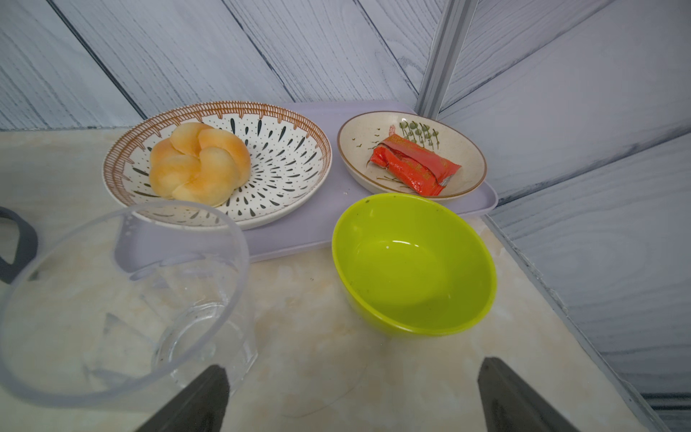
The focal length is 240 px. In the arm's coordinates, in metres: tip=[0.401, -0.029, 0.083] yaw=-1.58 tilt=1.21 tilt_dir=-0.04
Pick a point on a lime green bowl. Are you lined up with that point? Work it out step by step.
Lime green bowl: pixel (412, 265)
Spot straight below the gripper: (333, 406)
Error right in the image ≈ 0.066 m
Error up in the image ≈ 0.096 m
Image right, in the arm's axes = (cos(yaw), sin(yaw)) = (cos(-1.58), sin(-1.58)) = (-0.009, -1.000)
Image up, in the arm's axes = (-sin(yaw), cos(yaw)) = (1.000, -0.009)
Move = error right · image right + error up · image up = 0.066 · (-0.009, -1.000) + 0.096 · (1.000, -0.009) = (0.095, -0.067) m
Goal = tip + move = (0.401, -0.029) + (0.095, -0.067) = (0.496, -0.096) m
Distance to move = √(0.095² + (-0.067)²) = 0.116 m
Lined up (within 0.02 m)? 0.116 ≥ 0.02, so no
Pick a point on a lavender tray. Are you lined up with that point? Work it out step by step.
Lavender tray: pixel (285, 231)
Spot straight below the gripper: (333, 406)
Error right in the image ≈ -0.048 m
Error up in the image ≈ 0.122 m
Image right, in the arm's axes = (cos(yaw), sin(yaw)) = (cos(-1.58), sin(-1.58)) = (-0.009, -1.000)
Image up, in the arm's axes = (-sin(yaw), cos(yaw)) = (1.000, -0.009)
Move = error right · image right + error up · image up = -0.048 · (-0.009, -1.000) + 0.122 · (1.000, -0.009) = (0.122, 0.047) m
Goal = tip + move = (0.401, -0.029) + (0.122, 0.047) = (0.523, 0.018) m
Distance to move = √(0.122² + 0.047²) = 0.131 m
Lined up (within 0.02 m)? 0.131 ≥ 0.02, so no
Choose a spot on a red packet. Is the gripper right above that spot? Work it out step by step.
Red packet: pixel (414, 164)
Spot straight below the gripper: (333, 406)
Error right in the image ≈ 0.085 m
Error up in the image ≈ 0.211 m
Image right, in the arm's axes = (cos(yaw), sin(yaw)) = (cos(-1.58), sin(-1.58)) = (-0.009, -1.000)
Image up, in the arm's axes = (-sin(yaw), cos(yaw)) = (1.000, -0.009)
Move = error right · image right + error up · image up = 0.085 · (-0.009, -1.000) + 0.211 · (1.000, -0.009) = (0.210, -0.087) m
Goal = tip + move = (0.401, -0.029) + (0.210, -0.087) = (0.611, -0.116) m
Distance to move = √(0.210² + (-0.087)²) = 0.227 m
Lined up (within 0.02 m)? 0.227 ≥ 0.02, so no
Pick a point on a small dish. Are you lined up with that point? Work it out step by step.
Small dish: pixel (358, 150)
Spot straight below the gripper: (333, 406)
Error right in the image ≈ 0.025 m
Error up in the image ≈ 0.253 m
Image right, in the arm's axes = (cos(yaw), sin(yaw)) = (cos(-1.58), sin(-1.58)) = (-0.009, -1.000)
Image up, in the arm's axes = (-sin(yaw), cos(yaw)) = (1.000, -0.009)
Move = error right · image right + error up · image up = 0.025 · (-0.009, -1.000) + 0.253 · (1.000, -0.009) = (0.253, -0.027) m
Goal = tip + move = (0.401, -0.029) + (0.253, -0.027) = (0.654, -0.056) m
Distance to move = √(0.253² + (-0.027)²) = 0.254 m
Lined up (within 0.02 m)? 0.254 ≥ 0.02, so no
